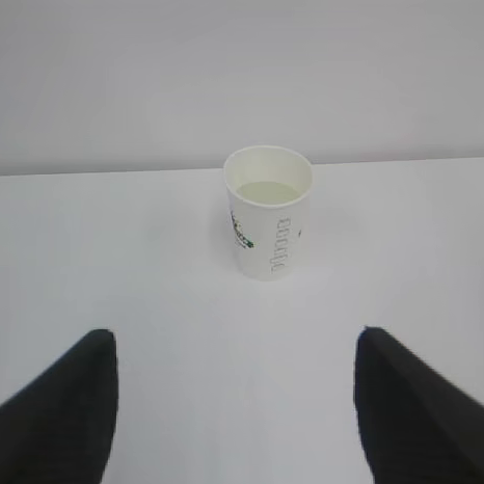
Estimate depth: the paper cup.
A: 16.8 in
B: 31.1 in
Answer: A
will need to grip the paper cup, how wide is it
A: 1.6 in
B: 2.6 in
Answer: B
Give me the longest visible dimension of the paper cup.
A: 5.2 in
B: 10.7 in
Answer: A
